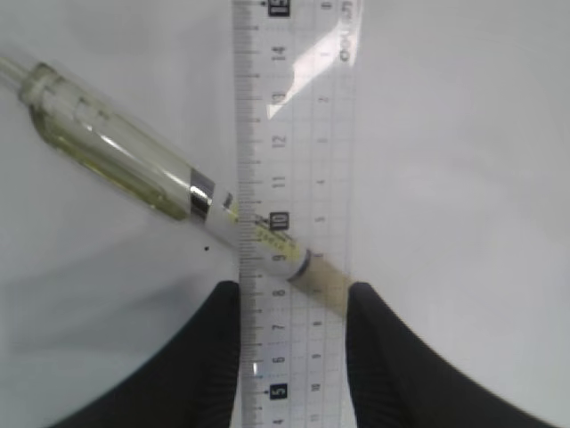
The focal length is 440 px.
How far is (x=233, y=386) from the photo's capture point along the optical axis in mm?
105

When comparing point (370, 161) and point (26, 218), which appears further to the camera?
point (370, 161)

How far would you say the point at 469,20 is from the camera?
0.143 m

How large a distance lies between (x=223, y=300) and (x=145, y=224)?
1.40 inches

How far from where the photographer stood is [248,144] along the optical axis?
0.110 metres

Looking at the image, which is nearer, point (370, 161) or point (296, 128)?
point (296, 128)

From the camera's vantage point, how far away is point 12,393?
0.398 ft

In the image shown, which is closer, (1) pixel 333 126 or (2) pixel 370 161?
(1) pixel 333 126

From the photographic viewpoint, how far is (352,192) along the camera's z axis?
14.1 cm

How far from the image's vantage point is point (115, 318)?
126 millimetres

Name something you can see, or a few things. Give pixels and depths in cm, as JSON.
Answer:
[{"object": "yellow-green pen", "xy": [116, 148], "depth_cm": 11.8}, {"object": "ruler", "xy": [294, 134], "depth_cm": 11.1}]

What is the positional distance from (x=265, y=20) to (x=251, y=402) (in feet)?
0.330

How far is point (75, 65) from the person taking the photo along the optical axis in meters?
0.111

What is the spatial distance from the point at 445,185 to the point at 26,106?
0.128 metres

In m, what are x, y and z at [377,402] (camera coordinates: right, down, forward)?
(0.018, 0.040, 0.087)

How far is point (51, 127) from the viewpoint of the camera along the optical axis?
0.112m

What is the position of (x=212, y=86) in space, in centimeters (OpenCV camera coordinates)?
(-2.0, -3.2, 12.2)

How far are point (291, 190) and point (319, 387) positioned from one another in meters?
0.059
